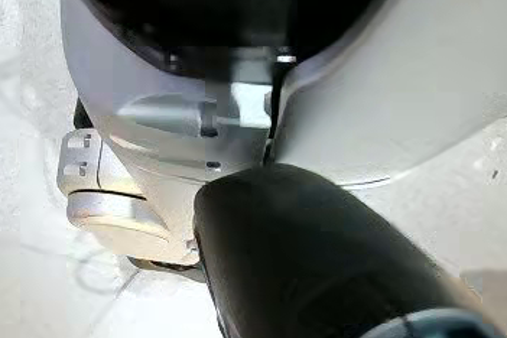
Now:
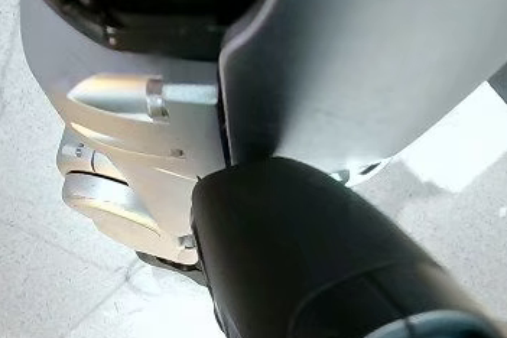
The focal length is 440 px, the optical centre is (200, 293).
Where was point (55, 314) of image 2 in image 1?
[57, 333]
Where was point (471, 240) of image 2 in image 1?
[451, 197]
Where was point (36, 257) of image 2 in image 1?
[29, 280]
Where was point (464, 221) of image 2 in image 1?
[441, 180]
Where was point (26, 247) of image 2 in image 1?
[17, 271]
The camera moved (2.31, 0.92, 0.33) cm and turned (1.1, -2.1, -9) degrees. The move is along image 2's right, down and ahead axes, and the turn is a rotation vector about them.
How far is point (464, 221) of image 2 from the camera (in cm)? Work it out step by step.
Same point in image 1: (441, 180)
Lens distortion: small
Corrected for the turn = (441, 180) rotated by (-1.1, 2.1, 9) degrees = (476, 228)
Shift in x = 476 - 464 = 12 px
Pixels from centre = 476 - 200 = 276 px
Depth = (focal length · move right - pixels from centre · move ahead) / shift = (440 · 2.31 - 276 · 0.33) / 12 = (1016.4 - 91.08) / 12 = 925.32 / 12 = 77.1 cm
